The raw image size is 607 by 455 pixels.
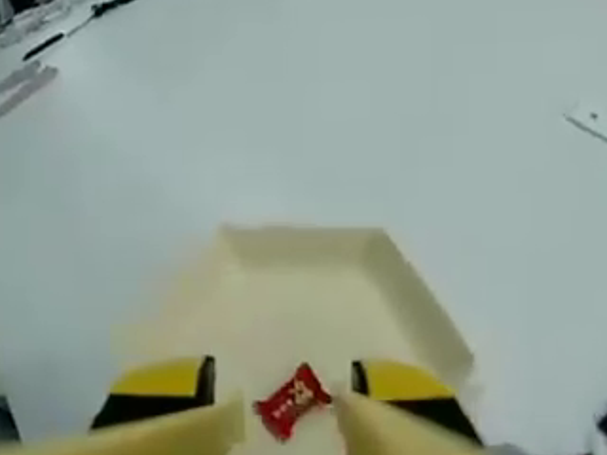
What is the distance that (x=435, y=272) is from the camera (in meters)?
0.277

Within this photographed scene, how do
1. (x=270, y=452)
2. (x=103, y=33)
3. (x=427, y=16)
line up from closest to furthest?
(x=270, y=452), (x=427, y=16), (x=103, y=33)

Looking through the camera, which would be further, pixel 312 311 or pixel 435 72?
pixel 435 72

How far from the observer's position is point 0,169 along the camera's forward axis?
1.448ft

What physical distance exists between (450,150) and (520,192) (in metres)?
0.078

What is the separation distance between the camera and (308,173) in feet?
1.165

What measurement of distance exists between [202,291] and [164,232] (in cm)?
8.6

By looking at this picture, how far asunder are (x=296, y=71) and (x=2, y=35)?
1138mm

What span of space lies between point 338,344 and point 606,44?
60.3cm

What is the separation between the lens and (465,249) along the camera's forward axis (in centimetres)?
28.3

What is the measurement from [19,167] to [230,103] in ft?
1.002

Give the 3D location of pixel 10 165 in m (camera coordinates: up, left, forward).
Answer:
(0.075, 0.407, 0.441)

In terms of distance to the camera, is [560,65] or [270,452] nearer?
[270,452]

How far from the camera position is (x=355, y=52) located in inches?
18.89

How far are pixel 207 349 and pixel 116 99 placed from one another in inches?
15.93

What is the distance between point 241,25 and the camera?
59.0 centimetres

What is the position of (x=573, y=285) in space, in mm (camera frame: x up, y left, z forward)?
(-49, -202, 247)

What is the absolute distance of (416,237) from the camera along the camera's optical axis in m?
0.297

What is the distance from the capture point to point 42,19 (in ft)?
2.884

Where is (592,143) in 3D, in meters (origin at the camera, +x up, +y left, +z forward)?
(0.077, -0.301, 0.327)

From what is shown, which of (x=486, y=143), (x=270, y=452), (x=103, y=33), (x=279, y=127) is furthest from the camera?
(x=103, y=33)

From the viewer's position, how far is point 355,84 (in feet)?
1.419

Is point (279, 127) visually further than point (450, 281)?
Yes
